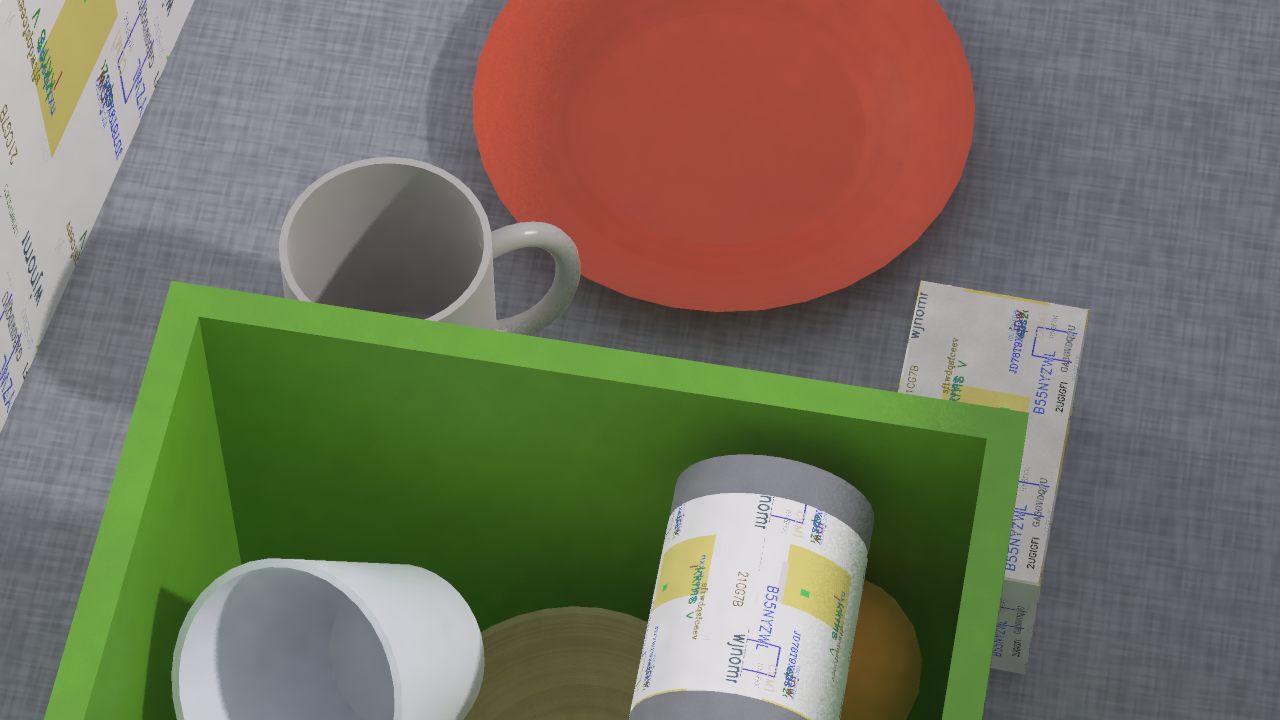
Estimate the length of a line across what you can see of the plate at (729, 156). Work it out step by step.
Physical size: about 20.0 cm
Endpoints: (481, 156), (966, 156)
Apparent size = 966 - 481 = 485 px
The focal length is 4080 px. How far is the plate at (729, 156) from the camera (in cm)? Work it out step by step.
Depth = focal length * physical size / apparent size = 4080 * 20.0 / 485 = 168.2 cm
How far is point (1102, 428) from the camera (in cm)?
164.3
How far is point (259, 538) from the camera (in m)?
1.539
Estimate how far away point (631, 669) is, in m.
1.491
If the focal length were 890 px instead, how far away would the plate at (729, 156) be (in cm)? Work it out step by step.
Depth = focal length * physical size / apparent size = 890 * 20.0 / 485 = 36.7 cm
